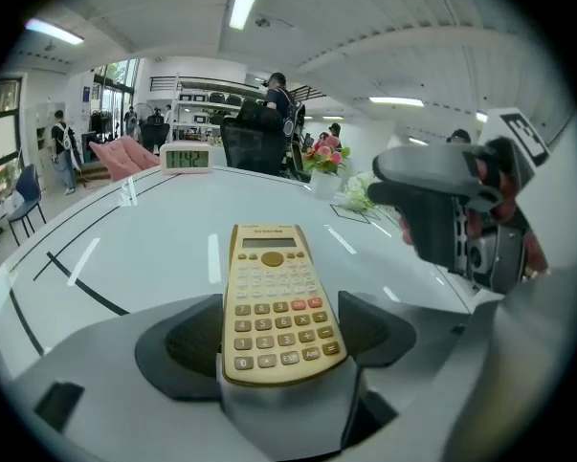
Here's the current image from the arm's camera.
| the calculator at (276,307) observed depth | 0.090 m |
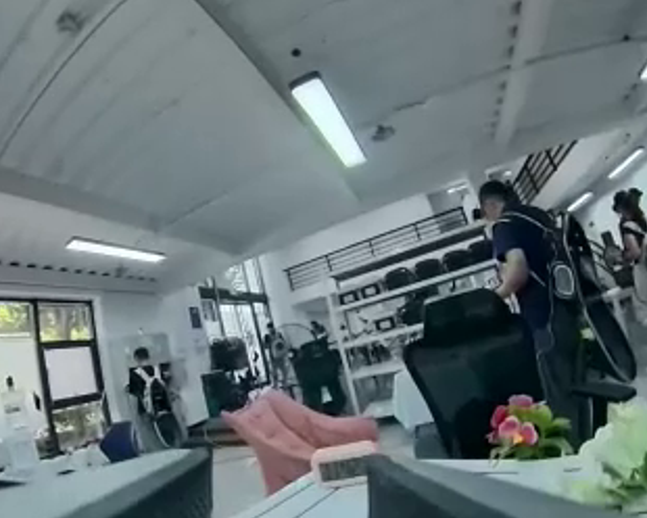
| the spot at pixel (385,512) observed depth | 0.084 m |
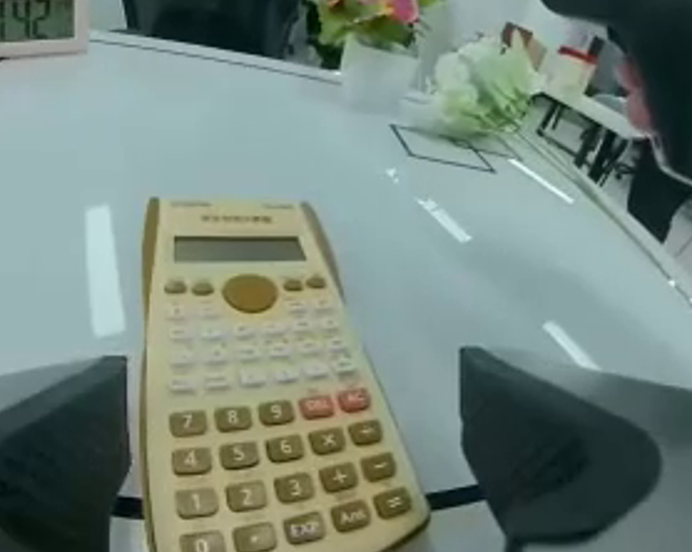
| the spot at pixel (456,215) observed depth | 0.260 m |
